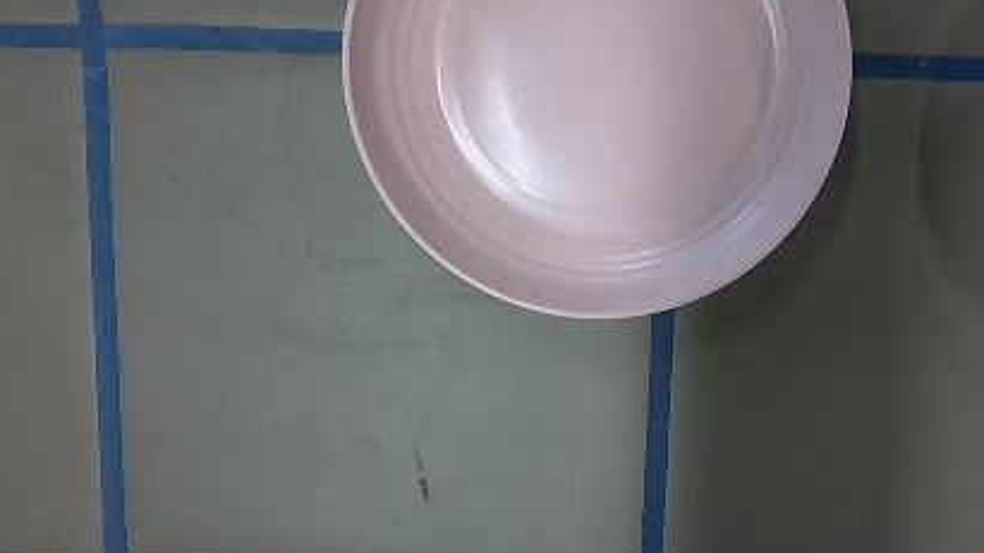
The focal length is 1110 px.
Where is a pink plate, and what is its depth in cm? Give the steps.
Position in the image: (597, 29)
Endpoints: (345, 61), (851, 61)
Size in pixels = 851 − 345 = 506 px
Real size ≈ 20.3 cm
Distance from the camera = focal length × real size ÷ size in pixels = 1110 × 20.3 ÷ 506 = 44.5 cm
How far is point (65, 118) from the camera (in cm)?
46.6
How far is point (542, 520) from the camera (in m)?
0.501
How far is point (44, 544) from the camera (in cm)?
50.2
